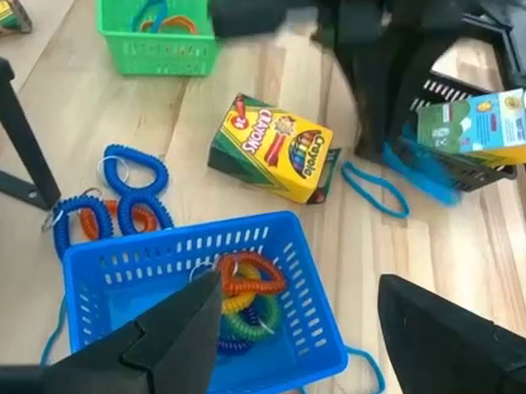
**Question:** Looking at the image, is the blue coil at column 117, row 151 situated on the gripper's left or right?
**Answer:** left

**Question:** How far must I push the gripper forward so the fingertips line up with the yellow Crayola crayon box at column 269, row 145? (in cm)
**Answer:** 25.4 centimeters

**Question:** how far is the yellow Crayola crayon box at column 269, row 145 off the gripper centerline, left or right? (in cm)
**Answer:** left: 1.2 centimeters

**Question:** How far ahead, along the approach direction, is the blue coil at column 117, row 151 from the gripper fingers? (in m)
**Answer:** 0.234 meters

